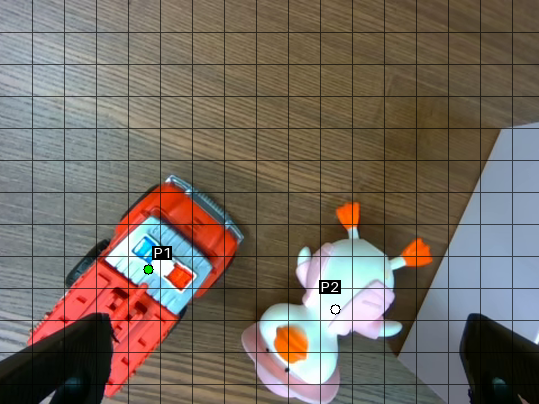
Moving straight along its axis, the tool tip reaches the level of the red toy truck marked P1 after 6.0 cm.
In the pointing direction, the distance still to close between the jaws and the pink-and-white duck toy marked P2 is 8.9 cm.
